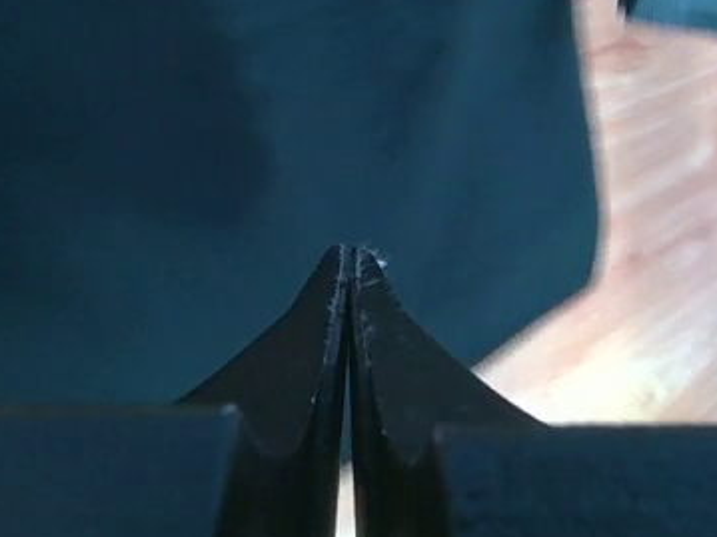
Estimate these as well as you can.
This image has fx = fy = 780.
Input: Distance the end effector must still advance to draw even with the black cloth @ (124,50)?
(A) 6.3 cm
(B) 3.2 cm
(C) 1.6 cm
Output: A
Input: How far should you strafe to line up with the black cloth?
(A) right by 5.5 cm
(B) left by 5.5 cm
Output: B
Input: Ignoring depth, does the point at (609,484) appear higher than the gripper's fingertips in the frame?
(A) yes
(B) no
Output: B
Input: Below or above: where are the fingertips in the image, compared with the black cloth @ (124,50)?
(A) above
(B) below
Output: B
